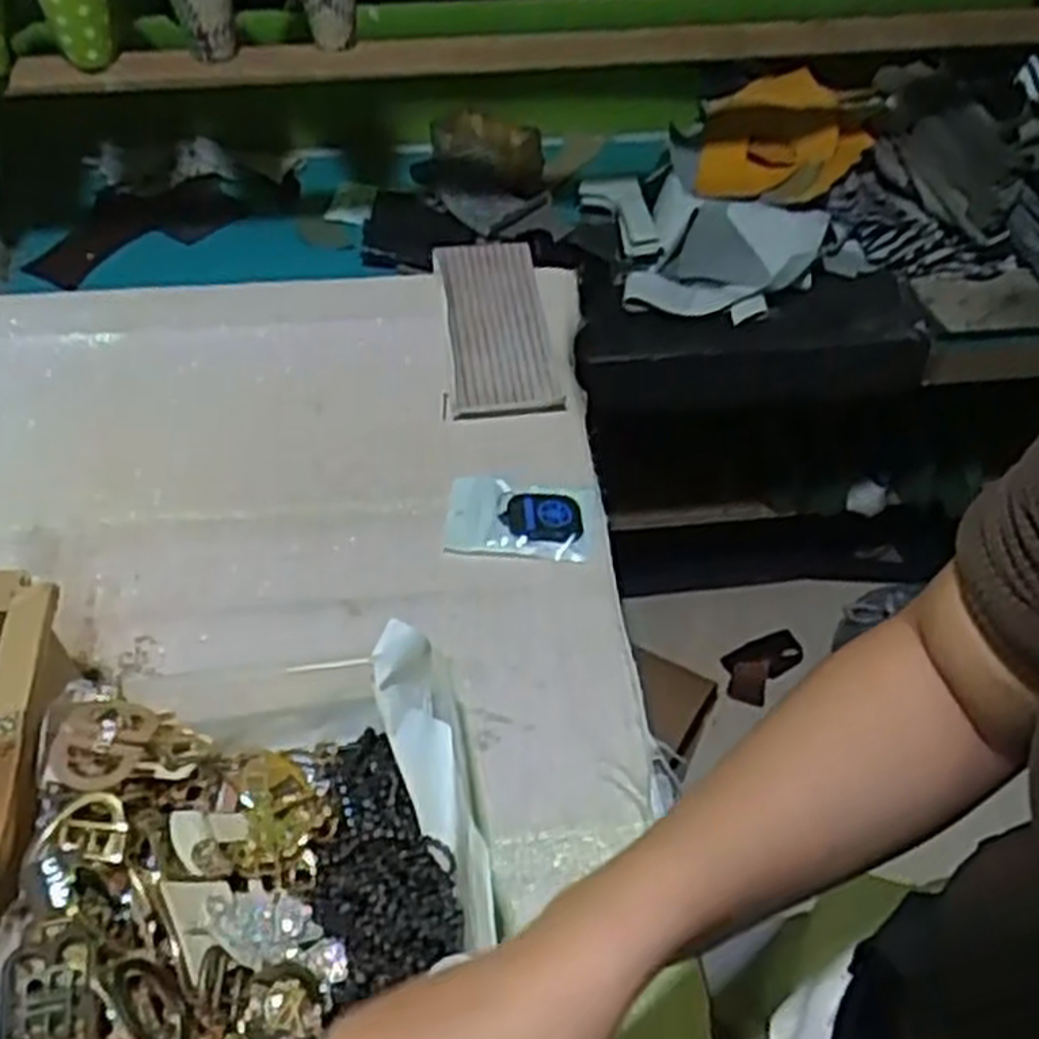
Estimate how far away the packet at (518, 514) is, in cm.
70.1
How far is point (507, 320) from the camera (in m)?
0.81
